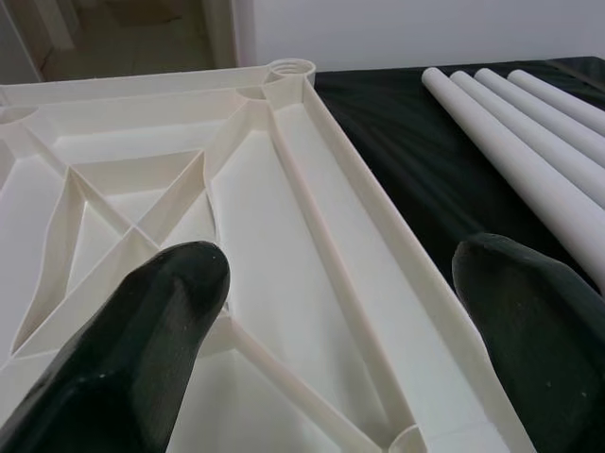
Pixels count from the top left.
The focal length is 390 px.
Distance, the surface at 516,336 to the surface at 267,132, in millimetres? Straight line: 286 millimetres.
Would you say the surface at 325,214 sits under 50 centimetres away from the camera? Yep
